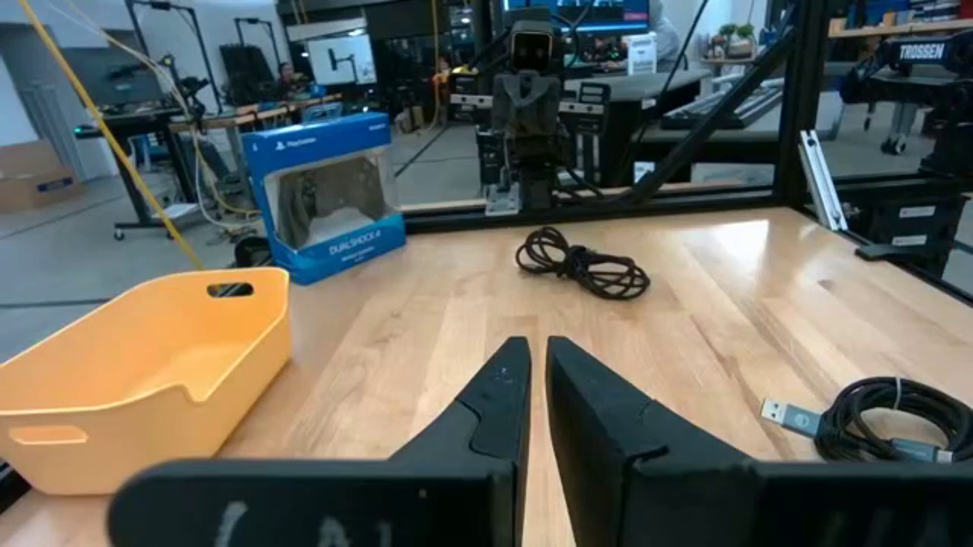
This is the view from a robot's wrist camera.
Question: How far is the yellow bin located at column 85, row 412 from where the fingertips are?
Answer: 28.3 cm

